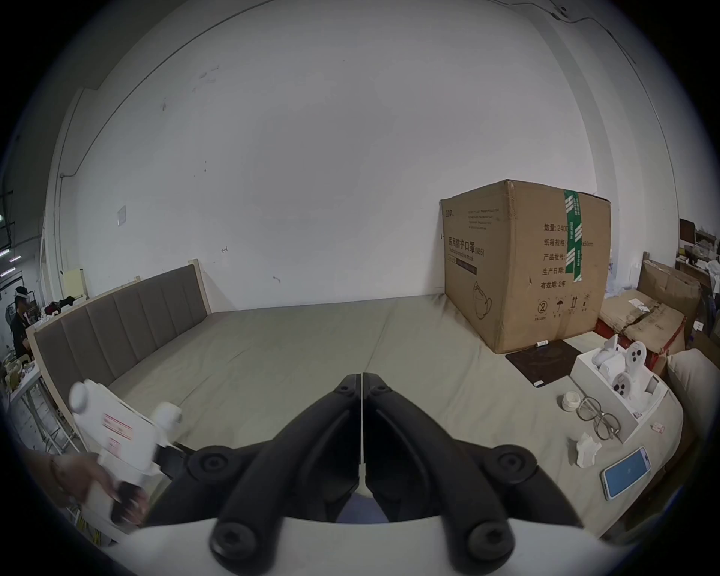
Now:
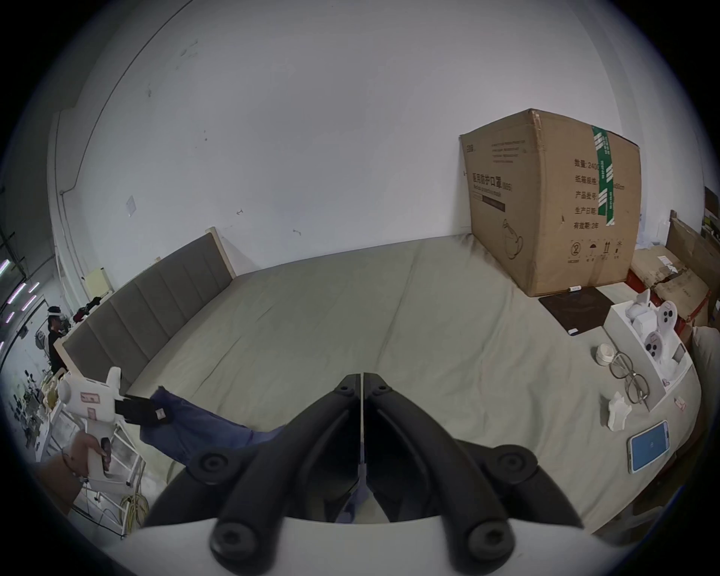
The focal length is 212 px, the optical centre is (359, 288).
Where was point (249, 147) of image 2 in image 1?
[243, 188]
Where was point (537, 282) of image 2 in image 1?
[504, 340]
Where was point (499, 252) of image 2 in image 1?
[469, 312]
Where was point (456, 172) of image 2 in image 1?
[433, 235]
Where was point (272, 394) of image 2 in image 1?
[240, 435]
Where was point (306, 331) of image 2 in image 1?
[278, 378]
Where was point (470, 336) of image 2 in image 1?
[437, 392]
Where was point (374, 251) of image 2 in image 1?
[350, 305]
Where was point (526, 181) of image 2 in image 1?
[497, 247]
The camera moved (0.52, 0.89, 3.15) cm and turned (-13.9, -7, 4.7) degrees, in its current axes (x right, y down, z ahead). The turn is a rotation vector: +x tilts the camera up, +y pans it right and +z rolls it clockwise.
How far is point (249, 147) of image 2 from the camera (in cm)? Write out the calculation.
In image 1: (243, 188)
Lens distortion: too large to triangulate
Estimated depth ≈ 90.5 cm
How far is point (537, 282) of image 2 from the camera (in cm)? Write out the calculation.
In image 1: (504, 340)
Lens distortion: too large to triangulate
Estimated depth ≈ 46.0 cm
